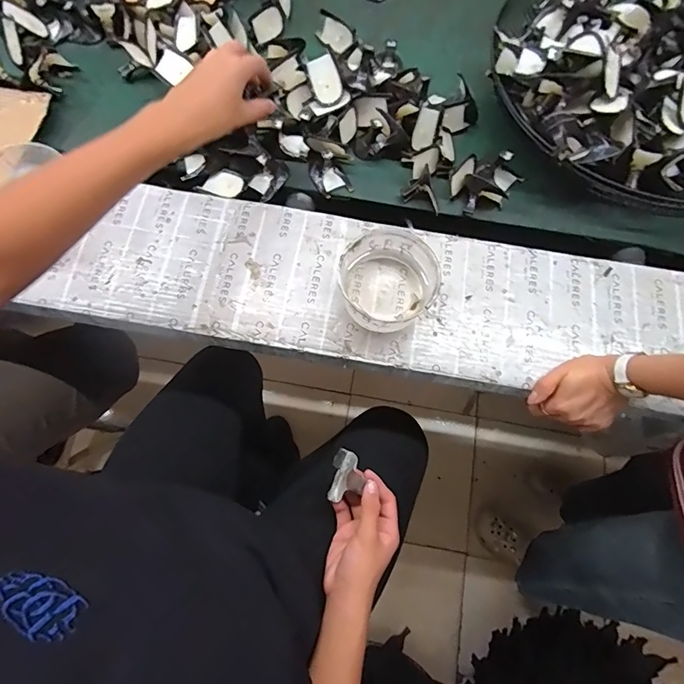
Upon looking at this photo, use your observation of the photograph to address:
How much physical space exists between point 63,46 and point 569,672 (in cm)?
162.3

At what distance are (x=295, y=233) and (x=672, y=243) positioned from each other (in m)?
0.552

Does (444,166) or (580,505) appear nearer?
(444,166)

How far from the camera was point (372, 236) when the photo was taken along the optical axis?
0.529m

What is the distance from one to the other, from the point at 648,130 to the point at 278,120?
0.492 metres

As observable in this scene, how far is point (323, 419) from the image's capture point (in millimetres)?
1344

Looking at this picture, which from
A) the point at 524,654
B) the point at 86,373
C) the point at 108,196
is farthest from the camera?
the point at 524,654

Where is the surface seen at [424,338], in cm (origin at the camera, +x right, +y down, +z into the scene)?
(10.4, -0.4, 54.6)

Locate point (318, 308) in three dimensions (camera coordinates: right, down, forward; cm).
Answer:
(-3.0, -4.3, 55.8)

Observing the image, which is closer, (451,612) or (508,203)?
(508,203)

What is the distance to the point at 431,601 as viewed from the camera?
1.215m

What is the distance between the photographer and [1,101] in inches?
25.32

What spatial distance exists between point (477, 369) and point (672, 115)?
429mm

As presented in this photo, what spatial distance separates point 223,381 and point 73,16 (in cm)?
63.8

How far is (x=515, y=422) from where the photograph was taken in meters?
1.343

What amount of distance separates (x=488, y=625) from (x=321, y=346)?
41.69 inches

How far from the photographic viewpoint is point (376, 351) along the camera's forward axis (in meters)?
0.544

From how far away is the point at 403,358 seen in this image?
1.776 ft

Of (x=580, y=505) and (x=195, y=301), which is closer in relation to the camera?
(x=195, y=301)

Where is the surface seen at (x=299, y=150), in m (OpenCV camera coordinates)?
(-0.062, -0.283, 0.642)

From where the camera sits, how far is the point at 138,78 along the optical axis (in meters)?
0.683

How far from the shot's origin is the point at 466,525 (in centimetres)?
129.7

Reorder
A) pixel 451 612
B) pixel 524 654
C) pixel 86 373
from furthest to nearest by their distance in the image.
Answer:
pixel 451 612
pixel 524 654
pixel 86 373
